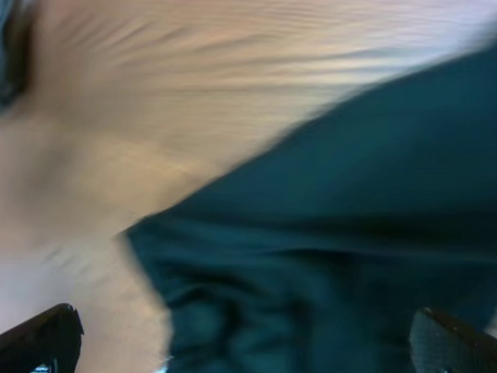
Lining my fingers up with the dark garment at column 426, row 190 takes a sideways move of 12 cm to the right.
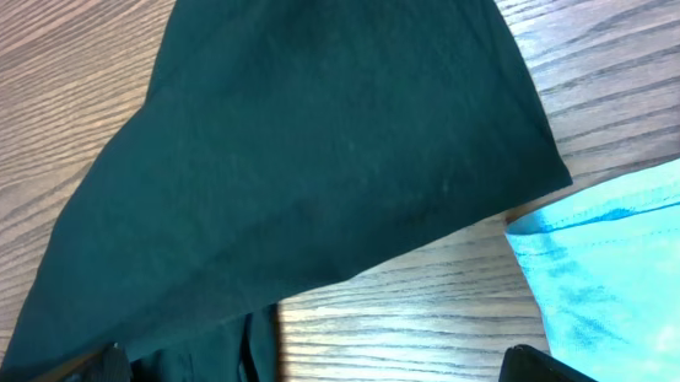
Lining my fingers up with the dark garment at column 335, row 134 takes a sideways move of 1 cm to the right.
